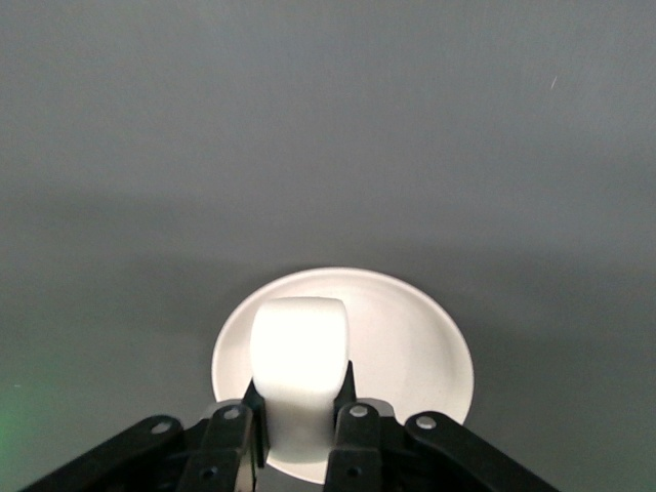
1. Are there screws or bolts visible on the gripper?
Yes, several round metal fastener heads are visible on it.
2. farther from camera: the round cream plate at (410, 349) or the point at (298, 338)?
the round cream plate
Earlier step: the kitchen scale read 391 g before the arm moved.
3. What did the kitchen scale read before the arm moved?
The kitchen scale read 391 g.
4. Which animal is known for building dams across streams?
Beavers are known for building dams across streams.
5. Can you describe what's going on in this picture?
A black gripper reaches in from the bottom of the view, with a smooth, brightly lit white object between its fingers. Behind that object is a round, pale dish on a plain grey surface. A faint green glow shows at the lower left.
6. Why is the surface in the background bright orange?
It's actually grey.
